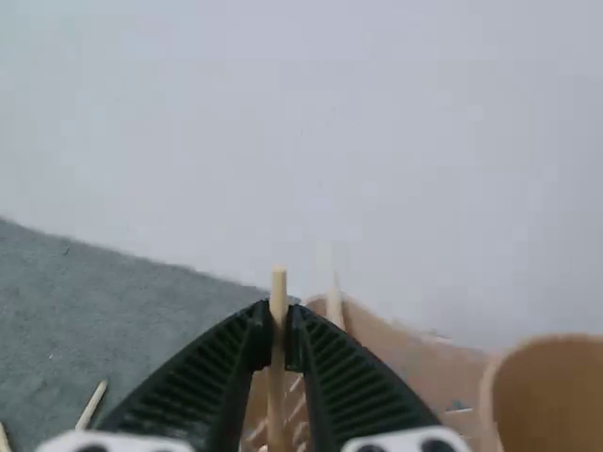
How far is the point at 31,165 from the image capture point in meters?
0.464

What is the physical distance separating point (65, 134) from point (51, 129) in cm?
1.7

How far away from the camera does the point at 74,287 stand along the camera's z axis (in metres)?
0.419

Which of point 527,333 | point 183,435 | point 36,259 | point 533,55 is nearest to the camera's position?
point 183,435

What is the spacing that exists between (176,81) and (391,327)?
290 millimetres

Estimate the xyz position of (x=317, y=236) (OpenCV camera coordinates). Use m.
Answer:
(0.006, 0.009, 0.396)

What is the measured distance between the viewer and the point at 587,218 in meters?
0.305

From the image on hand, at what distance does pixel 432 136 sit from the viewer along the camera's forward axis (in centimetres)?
30.9

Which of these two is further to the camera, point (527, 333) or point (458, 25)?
point (527, 333)

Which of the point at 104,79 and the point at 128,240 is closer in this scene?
the point at 104,79

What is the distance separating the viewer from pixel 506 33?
0.258 meters

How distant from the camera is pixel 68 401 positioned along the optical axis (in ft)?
1.012

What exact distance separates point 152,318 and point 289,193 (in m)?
0.168

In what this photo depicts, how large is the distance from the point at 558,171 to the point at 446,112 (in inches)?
3.44

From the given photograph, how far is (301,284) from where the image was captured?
17.02 inches

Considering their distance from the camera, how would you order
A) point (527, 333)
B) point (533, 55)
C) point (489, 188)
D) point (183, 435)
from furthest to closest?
point (527, 333), point (489, 188), point (533, 55), point (183, 435)

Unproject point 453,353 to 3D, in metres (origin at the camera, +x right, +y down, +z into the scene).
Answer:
(0.126, 0.113, 0.380)

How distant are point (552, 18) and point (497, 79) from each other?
43 millimetres

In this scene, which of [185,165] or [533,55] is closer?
[533,55]

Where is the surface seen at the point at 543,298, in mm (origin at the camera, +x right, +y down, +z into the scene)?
(190, 59, 350)

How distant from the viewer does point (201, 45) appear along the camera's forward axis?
333mm

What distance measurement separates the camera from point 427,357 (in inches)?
14.61

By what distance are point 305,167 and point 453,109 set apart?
126 millimetres
